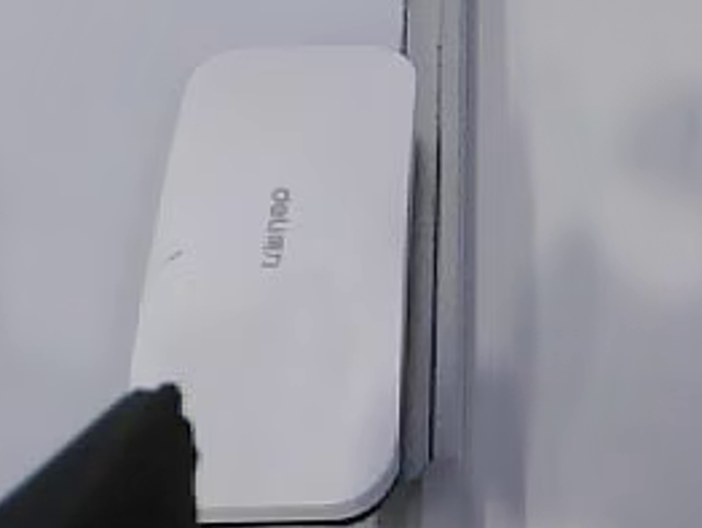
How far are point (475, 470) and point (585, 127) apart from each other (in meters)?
0.111

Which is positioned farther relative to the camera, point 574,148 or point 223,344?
point 574,148

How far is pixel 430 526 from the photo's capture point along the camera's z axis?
30.4 centimetres

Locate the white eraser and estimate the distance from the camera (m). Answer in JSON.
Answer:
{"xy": [277, 280], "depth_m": 0.313}

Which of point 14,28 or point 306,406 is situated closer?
point 306,406

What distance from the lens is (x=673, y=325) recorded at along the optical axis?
34.1cm

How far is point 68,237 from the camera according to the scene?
0.371m

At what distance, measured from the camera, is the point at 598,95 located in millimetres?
385

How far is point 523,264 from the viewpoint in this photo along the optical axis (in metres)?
0.357

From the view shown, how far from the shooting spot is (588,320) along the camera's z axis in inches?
13.61

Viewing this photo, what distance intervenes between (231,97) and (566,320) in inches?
4.18

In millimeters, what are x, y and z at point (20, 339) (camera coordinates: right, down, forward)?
(-84, 19, 355)

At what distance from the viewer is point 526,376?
1.113ft

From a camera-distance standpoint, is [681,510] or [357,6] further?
[357,6]

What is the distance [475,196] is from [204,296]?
3.67 inches

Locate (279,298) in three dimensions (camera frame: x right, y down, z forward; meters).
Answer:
(-0.016, 0.008, 0.311)

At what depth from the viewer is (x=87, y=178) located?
1.250 feet

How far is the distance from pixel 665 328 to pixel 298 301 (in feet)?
0.329
